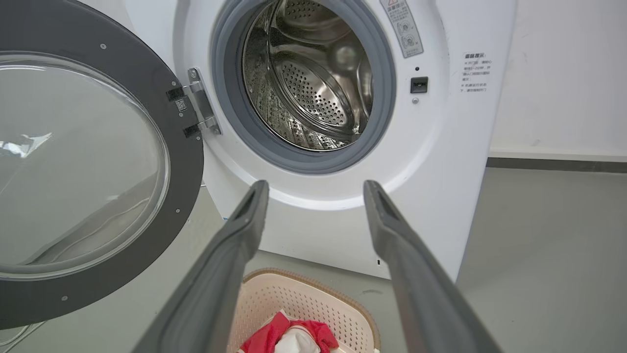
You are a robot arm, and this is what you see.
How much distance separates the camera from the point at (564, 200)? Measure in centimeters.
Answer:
That's 71.5 centimeters.
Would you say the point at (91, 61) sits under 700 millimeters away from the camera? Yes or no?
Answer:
Yes.
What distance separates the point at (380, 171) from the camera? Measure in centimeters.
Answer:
That's 44.4 centimeters.
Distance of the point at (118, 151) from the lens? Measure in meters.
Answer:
That's 0.400 meters.
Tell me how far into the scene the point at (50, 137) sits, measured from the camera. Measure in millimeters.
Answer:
About 338 millimeters.
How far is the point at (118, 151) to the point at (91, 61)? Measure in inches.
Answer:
~5.5 inches
